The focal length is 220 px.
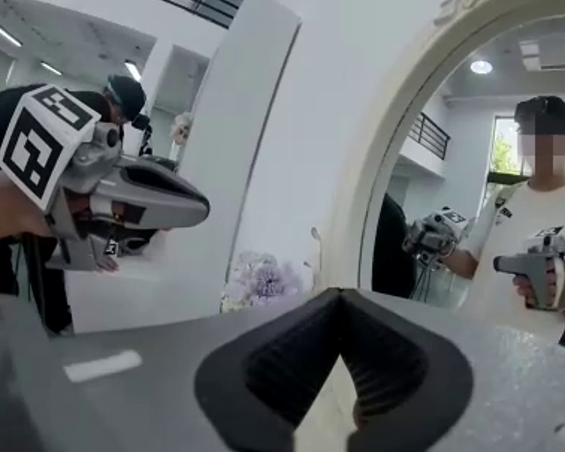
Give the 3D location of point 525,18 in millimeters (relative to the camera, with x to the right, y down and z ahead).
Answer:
(267, -232, 91)

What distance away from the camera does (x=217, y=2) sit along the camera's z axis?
243.1cm

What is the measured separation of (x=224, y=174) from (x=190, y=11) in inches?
135.16

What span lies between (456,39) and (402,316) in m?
0.323

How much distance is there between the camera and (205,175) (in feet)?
2.669

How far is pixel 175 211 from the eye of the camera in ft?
0.667

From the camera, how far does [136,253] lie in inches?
39.06

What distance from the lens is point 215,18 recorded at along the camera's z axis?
251.1 centimetres

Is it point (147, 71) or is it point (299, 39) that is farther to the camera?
point (147, 71)

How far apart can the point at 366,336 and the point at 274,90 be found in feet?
3.001

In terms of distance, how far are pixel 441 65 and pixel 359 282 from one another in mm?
330

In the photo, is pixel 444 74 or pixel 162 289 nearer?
pixel 444 74

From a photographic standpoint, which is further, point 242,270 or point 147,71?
point 147,71

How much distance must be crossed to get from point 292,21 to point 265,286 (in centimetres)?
99.0

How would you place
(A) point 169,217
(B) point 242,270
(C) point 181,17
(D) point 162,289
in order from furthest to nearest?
(C) point 181,17 → (D) point 162,289 → (B) point 242,270 → (A) point 169,217

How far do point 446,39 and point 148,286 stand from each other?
1.075 meters

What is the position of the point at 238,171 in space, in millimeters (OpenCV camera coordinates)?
(-171, -201, 854)

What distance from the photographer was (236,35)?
26.71 inches

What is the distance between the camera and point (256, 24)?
68.3 centimetres

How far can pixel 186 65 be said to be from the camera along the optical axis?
2.747 m

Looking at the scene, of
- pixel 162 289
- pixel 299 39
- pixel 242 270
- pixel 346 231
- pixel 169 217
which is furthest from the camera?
pixel 162 289

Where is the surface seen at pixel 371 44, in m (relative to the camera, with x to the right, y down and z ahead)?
(0.142, -0.318, 0.294)

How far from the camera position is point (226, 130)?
31.14 inches
